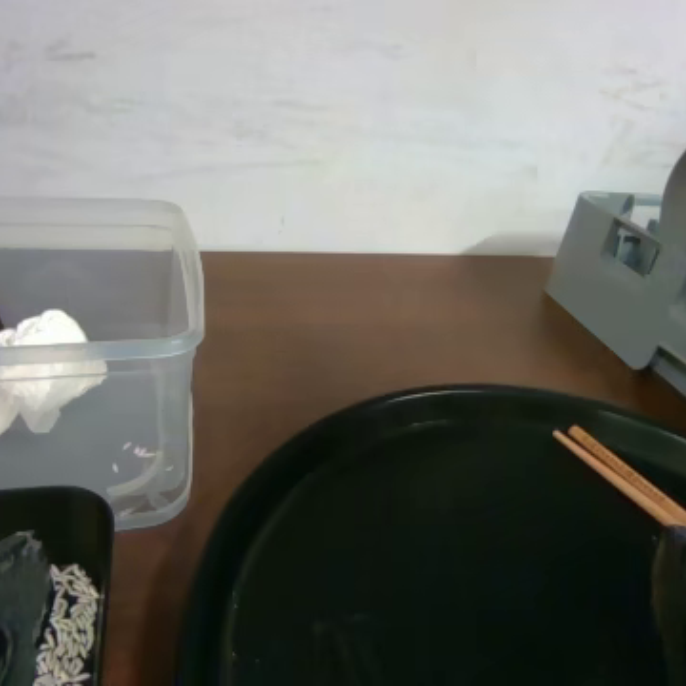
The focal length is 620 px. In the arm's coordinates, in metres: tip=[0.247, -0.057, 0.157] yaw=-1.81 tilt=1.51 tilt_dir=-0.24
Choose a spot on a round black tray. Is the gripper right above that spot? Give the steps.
Round black tray: pixel (427, 555)
Where the gripper would land: below the image
Error right in the image: about 0.059 m
Error up in the image: about 0.158 m
Image right, in the arm's axes = (cos(yaw), sin(yaw)) = (cos(-1.81), sin(-1.81)) = (-0.237, -0.972)
Image up, in the arm's axes = (-sin(yaw), cos(yaw)) = (0.972, -0.237)
Move = error right * image right + error up * image up = 0.059 * (-0.237, -0.972) + 0.158 * (0.972, -0.237) = (0.140, -0.095) m
Goal = tip + move = (0.247, -0.057) + (0.140, -0.095) = (0.387, -0.152) m
Distance to move = sqrt(0.140^2 + (-0.095)^2) = 0.169 m
Lined up (within 0.02 m)? 0.169 >= 0.02, so no
